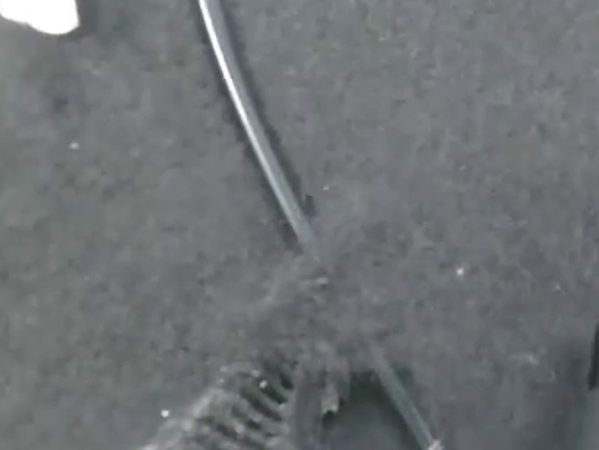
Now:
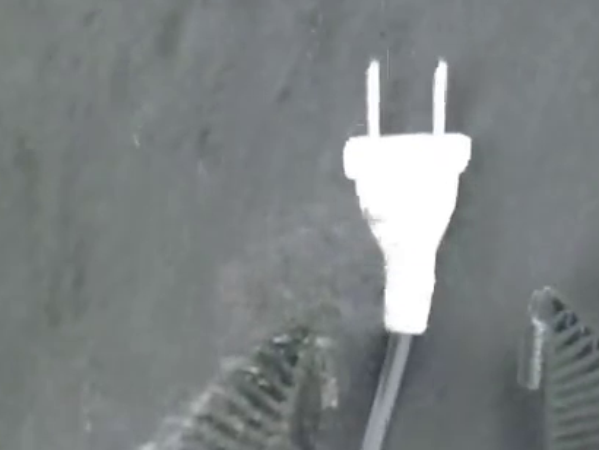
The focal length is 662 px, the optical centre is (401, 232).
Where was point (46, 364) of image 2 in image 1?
out of view
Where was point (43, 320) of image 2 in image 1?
out of view
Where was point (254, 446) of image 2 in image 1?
moved
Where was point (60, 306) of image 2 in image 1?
out of view
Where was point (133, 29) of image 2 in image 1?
out of view
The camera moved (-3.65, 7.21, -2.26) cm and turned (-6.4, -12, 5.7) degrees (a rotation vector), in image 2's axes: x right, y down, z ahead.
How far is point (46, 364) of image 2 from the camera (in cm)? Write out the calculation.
Same point in image 1: out of view, so can't triangulate
Estimated depth ≈ 13.7 cm
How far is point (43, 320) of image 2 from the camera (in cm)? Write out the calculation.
Same point in image 1: out of view, so can't triangulate
Estimated depth ≈ 13.6 cm
